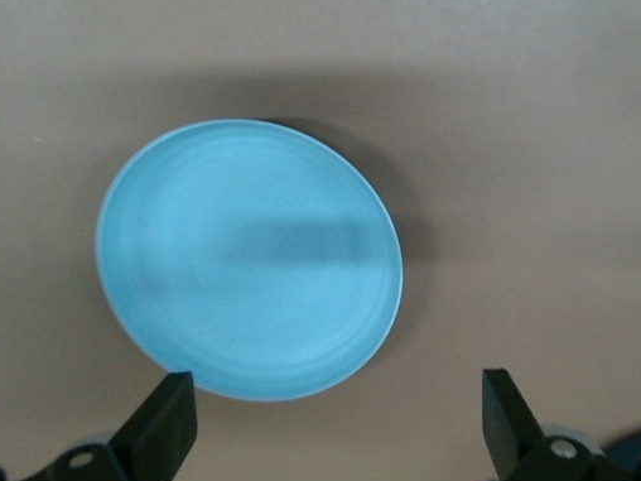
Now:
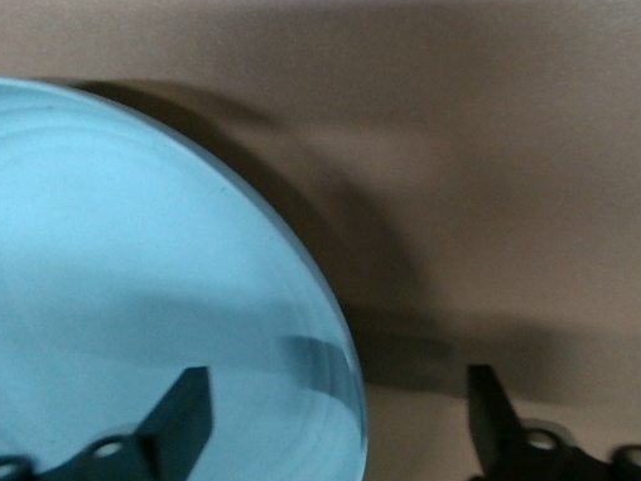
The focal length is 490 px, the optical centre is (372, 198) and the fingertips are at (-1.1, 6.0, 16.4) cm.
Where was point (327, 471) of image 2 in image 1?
[377, 310]
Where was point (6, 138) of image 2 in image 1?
[209, 148]
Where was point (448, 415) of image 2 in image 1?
[435, 273]
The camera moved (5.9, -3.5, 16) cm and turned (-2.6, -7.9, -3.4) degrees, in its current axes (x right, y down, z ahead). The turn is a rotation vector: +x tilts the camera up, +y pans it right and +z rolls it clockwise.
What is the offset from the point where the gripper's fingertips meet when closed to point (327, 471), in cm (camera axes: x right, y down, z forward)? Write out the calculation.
Match in image 1: (377, 310)
Lens distortion: small
With the camera's turn undone = (377, 310) rotated by (2.6, 7.9, 3.4) degrees = (439, 290)
Disparity in y = 290 − 471 = -181 px
Pixels from centre = 290 − 198 = 92 px
Depth = (focal length × move down − pixels from centre × move ahead) ÷ disparity = (490 × (-3.5) − 92 × 16) ÷ (-181) = (-1715 − 1472) ÷ (-181) = -3187 ÷ (-181) = 17.6 cm
Right of the camera = (x − centre x) × depth ÷ focal length = (327 − 372) × 17.6 ÷ 490 = -1.6 cm
Down from the camera = (y − centre y) × depth ÷ focal length = (471 − 198) × 17.6 ÷ 490 = 9.8 cm
From the fingertips = (right, down, depth) − fingertips = (-1.6, 9.8, 17.6) − (-1.1, 6.0, 16.4) = (-0.5, 3.8, 1.2) cm
Would the fingertips close on that exact spot? no
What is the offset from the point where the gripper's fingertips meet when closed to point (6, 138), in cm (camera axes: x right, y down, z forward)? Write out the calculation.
Match in image 1: (209, 148)
Lens distortion: small
With the camera's turn undone = (209, 148) rotated by (2.6, 7.9, 3.4) degrees = (284, 120)
Disparity in x = 284 − 6 = 278 px
Pixels from centre = 284 − 372 = -88 px
Depth = (focal length × move right − pixels from centre × move ahead) ÷ disparity = (490 × 5.9 − (-88) × 16) ÷ 278 = (2891 − (-1408)) ÷ 278 = 4299 ÷ 278 = 15.5 cm
Right of the camera = (x − centre x) × depth ÷ focal length = (6 − 372) × 15.5 ÷ 490 = -11.6 cm
Down from the camera = (y − centre y) × depth ÷ focal length = (138 − 198) × 15.5 ÷ 490 = -1.9 cm
From the fingertips = (right, down, depth) − fingertips = (-11.6, -1.9, 15.5) − (-1.1, 6.0, 16.4) = (-10.5, -7.9, -0.9) cm
Would the fingertips close on that exact spot? no
